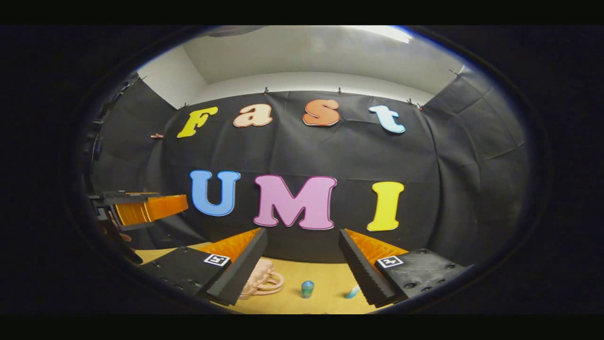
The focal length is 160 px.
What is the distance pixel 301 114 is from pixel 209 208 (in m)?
0.79

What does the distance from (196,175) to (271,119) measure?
1.849 ft

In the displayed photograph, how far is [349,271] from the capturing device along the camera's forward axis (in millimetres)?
624

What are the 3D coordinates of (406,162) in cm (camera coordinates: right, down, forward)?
(59.9, -7.2, 70.6)

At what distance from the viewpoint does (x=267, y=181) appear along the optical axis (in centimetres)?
72.0

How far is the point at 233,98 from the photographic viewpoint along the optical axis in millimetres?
858

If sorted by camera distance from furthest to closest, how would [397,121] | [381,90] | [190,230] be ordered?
[381,90] > [397,121] > [190,230]

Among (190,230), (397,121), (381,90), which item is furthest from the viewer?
(381,90)

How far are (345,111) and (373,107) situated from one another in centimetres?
21.6

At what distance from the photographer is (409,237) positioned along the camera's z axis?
1.960 feet

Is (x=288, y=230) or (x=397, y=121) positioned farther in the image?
(x=397, y=121)

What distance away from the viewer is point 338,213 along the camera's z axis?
659mm

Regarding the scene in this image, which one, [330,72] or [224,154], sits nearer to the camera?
[224,154]

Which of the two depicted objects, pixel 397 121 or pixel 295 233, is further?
pixel 397 121

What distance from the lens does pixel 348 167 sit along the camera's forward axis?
0.72m

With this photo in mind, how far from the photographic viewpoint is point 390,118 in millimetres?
804

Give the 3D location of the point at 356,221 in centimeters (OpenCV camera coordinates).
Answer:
(25.3, 25.8, 64.4)

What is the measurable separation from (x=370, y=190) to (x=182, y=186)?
1046 mm

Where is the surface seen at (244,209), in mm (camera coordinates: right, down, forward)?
(-301, 210, 706)

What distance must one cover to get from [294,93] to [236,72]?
1713 mm

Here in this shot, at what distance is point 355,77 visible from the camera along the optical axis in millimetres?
1665

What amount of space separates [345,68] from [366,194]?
2.13m

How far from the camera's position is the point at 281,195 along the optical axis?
0.70 m
